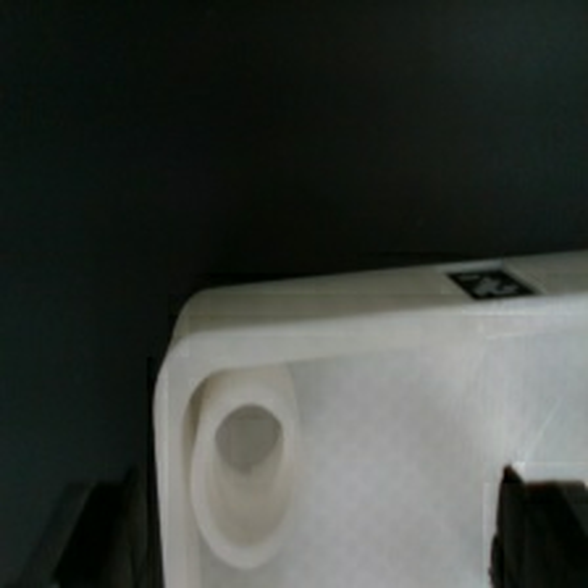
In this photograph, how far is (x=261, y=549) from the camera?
0.411ft

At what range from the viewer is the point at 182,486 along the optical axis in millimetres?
121

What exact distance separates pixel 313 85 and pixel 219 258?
1.79 inches

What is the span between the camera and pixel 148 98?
0.132 meters

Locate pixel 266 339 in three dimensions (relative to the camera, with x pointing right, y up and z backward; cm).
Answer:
(-0.9, -0.8, -11.7)

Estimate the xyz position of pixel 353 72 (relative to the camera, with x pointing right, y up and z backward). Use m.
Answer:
(0.018, 0.041, -0.138)

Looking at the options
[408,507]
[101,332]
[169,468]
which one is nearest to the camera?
[169,468]

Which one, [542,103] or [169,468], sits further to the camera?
[542,103]

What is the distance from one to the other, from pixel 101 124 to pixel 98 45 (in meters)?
0.013

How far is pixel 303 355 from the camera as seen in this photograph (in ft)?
0.390

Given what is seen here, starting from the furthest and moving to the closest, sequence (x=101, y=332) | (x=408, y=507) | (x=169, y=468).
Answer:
1. (x=408, y=507)
2. (x=101, y=332)
3. (x=169, y=468)

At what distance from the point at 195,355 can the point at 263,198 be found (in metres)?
0.041

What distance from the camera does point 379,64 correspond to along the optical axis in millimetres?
139

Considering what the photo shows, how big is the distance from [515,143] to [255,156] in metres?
0.092

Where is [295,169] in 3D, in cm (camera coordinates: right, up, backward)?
(-0.1, 2.3, -14.0)

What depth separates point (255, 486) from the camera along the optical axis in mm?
140

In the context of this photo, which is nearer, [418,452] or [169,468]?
[169,468]

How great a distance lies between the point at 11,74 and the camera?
0.127m

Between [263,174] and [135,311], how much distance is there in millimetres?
51

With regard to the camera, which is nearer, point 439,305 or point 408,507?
point 439,305

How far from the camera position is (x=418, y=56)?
0.459ft

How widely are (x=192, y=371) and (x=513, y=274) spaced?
0.108m

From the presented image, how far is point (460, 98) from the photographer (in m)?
0.143
